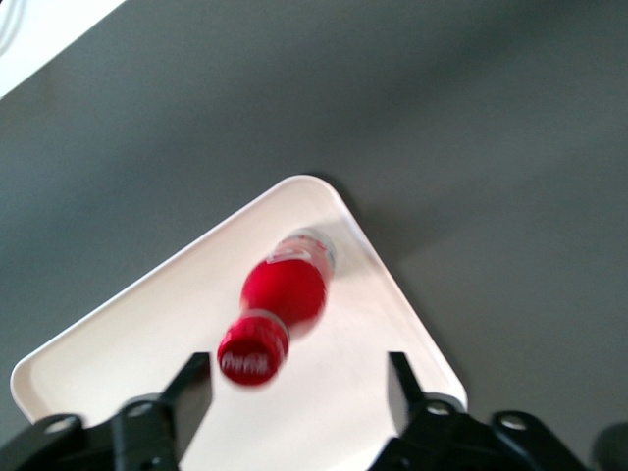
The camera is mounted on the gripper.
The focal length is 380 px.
Relative to the camera, pixel 250,137 is deeper than the bottle near 283,301 by 0.127 meters.
Pixel 384,96 is at a depth of 0.309 meters.
The distance between the lens and pixel 592,425 is 0.336 meters.
The distance between the camera and pixel 423,330 comes out to 0.331 meters.
The real-world distance between pixel 568,342 and the bottle near 283,301 is approximately 0.278 meters.
Relative to the camera, pixel 167,159 sits at a depth of 0.328 meters.
